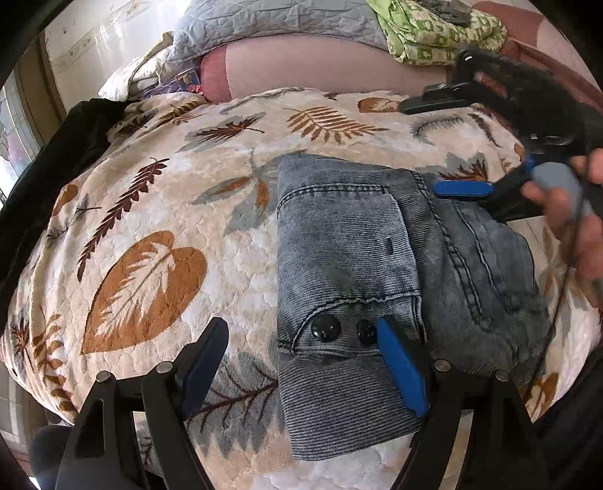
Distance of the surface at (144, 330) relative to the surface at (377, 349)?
161 mm
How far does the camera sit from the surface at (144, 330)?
141 mm
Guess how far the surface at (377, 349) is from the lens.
104 mm
